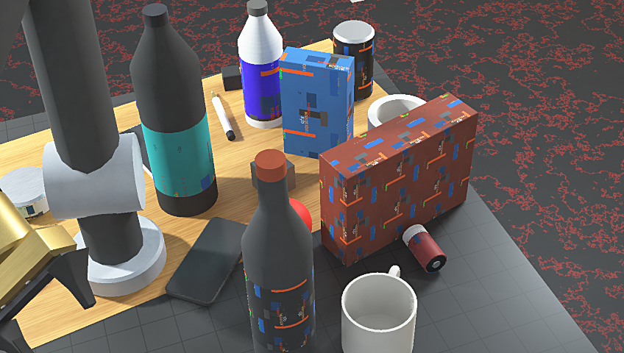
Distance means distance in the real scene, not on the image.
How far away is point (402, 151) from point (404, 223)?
135mm

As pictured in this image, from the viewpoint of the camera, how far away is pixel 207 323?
996mm

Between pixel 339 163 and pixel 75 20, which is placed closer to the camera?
pixel 75 20

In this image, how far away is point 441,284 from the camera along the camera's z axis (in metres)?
1.03

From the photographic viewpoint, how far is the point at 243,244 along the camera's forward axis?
83.2 centimetres

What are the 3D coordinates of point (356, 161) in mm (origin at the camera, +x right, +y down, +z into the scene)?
(54, -18, 972)

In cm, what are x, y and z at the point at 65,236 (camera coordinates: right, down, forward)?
(-22.1, 5.4, 71.3)

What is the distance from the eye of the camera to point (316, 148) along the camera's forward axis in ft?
3.95

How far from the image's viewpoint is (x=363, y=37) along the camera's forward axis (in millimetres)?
1245

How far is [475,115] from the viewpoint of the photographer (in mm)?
1036

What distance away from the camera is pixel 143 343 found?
976 millimetres

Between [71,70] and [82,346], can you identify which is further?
[82,346]

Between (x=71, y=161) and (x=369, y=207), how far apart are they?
36.6 centimetres

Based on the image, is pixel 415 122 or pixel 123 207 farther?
pixel 415 122

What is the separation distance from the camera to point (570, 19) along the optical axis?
298.0 centimetres

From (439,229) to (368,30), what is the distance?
353mm

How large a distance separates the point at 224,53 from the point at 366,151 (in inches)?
77.40
